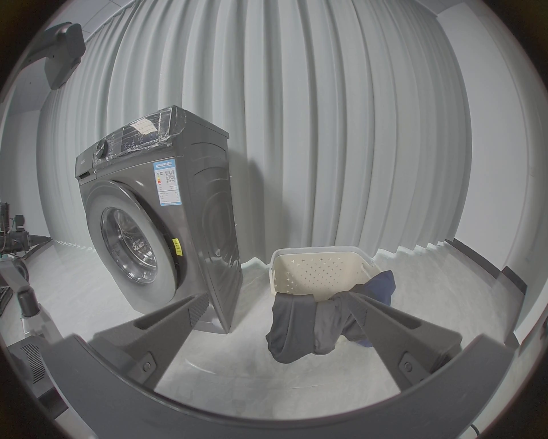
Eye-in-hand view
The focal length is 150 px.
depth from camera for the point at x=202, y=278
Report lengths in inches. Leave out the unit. 16.0
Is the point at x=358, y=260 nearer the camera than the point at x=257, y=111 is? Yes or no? yes
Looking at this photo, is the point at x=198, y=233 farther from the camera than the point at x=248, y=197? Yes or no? no
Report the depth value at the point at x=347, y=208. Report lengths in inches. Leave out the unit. 36.2
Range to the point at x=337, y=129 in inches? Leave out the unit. 27.9
